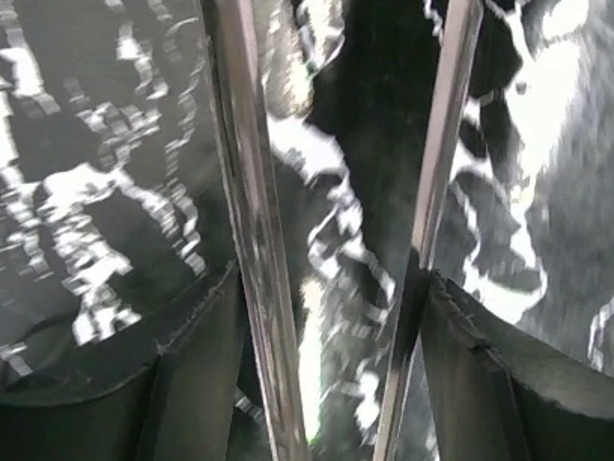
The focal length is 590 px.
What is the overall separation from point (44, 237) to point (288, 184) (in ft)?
0.317

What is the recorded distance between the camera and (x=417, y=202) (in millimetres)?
172

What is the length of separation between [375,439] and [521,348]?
16.0 centimetres

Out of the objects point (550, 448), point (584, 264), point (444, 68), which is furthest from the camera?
point (584, 264)

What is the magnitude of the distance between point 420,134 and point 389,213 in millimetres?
28

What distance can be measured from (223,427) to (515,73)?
4.28 inches

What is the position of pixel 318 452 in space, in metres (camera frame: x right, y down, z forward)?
(0.005, 0.093, 0.249)

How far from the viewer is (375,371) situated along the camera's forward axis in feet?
0.706

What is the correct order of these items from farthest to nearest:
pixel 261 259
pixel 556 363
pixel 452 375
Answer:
1. pixel 261 259
2. pixel 452 375
3. pixel 556 363

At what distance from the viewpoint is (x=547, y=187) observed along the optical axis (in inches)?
6.29

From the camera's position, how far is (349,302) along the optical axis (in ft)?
0.654

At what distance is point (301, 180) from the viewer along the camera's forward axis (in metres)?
0.177

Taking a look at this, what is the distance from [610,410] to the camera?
6.0cm

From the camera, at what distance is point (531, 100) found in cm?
14.7

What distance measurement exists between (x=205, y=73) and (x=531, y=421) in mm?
130

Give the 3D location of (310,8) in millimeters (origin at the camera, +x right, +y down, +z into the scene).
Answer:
(1, -57, 148)

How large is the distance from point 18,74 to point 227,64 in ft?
0.221

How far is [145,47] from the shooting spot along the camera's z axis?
0.540ft

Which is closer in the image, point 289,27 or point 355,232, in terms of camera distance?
point 289,27

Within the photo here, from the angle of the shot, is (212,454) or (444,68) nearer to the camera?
(212,454)

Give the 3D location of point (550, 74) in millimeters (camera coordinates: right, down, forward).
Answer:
(61, -39, 143)

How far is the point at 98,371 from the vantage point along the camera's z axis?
0.082 meters

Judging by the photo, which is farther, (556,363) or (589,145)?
(589,145)
